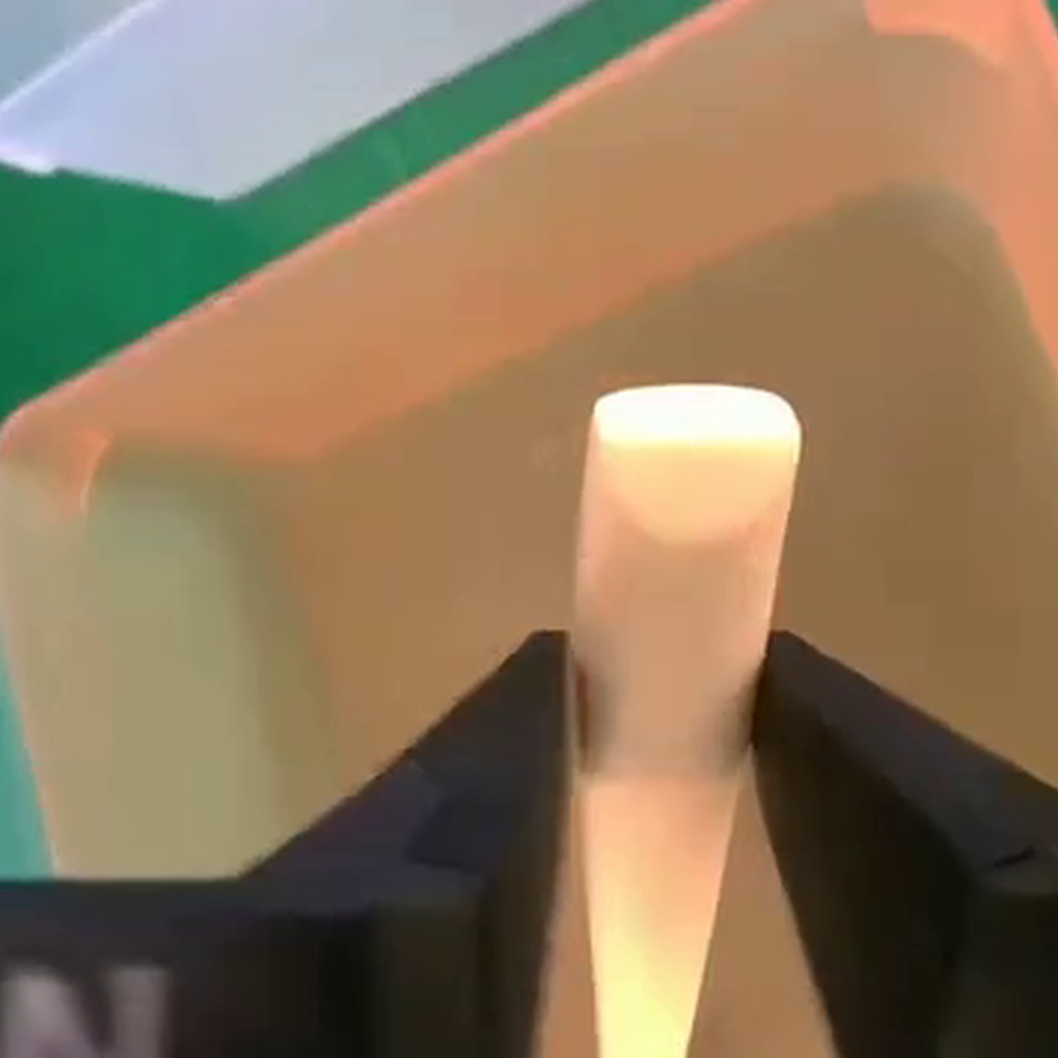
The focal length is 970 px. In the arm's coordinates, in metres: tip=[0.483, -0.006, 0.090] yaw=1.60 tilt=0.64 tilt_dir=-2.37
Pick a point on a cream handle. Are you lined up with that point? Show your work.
Cream handle: pixel (682, 595)
Where the gripper would land if lowered vertically: (691, 685)
Offset right in the picture ≈ 0.005 m
Offset up in the picture ≈ 0.010 m
Picture right, in the arm's axes = (cos(yaw), sin(yaw)) = (cos(1.60), sin(1.60)) = (-0.029, 1.000)
Picture up, in the arm's axes = (-sin(yaw), cos(yaw)) = (-1.000, -0.029)
Move = offset right * picture right + offset up * picture up = 0.005 * (-0.029, 1.000) + 0.010 * (-1.000, -0.029) = (-0.010, 0.005) m
Target = tip + move = (0.483, -0.006) + (-0.010, 0.005) = (0.473, -0.001) m
Distance to move = sqrt((-0.010)^2 + 0.005^2) = 0.011 m
Lined up (within 0.02 m)? 0.011 < 0.02, so yes
